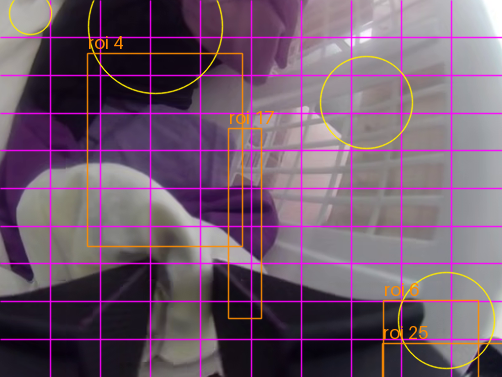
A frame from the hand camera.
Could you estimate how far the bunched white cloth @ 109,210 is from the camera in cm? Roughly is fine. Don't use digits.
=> Ten centimetres.
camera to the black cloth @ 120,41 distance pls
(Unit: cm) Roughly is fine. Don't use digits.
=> Nineteen centimetres.
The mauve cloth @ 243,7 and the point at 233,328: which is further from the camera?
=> The mauve cloth @ 243,7.
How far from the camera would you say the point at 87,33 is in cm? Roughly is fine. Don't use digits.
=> Seventeen centimetres.
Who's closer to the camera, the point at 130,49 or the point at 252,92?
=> The point at 130,49.
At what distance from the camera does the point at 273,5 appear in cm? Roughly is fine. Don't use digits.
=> Twenty centimetres.
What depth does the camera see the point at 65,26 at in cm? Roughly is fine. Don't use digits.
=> Sixteen centimetres.
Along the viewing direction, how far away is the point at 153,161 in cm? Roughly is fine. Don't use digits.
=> Twenty-one centimetres.
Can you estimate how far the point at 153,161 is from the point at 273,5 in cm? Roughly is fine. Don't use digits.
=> Sixteen centimetres.
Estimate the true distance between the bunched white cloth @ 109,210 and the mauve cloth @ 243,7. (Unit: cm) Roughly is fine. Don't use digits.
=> Eighteen centimetres.
